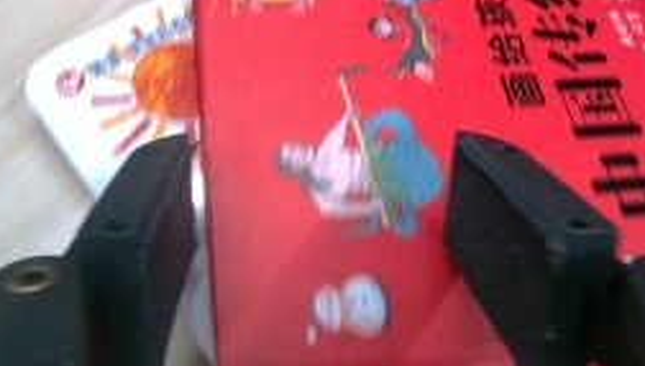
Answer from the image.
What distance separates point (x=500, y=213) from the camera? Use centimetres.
about 8.0 centimetres
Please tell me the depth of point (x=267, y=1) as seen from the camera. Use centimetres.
about 11.8 centimetres
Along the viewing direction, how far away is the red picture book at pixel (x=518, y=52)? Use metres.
about 0.123 metres
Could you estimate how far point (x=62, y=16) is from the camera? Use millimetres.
about 143 millimetres
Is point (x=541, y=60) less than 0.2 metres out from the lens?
yes
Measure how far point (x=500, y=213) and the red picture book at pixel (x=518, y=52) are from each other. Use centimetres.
about 5.7 centimetres
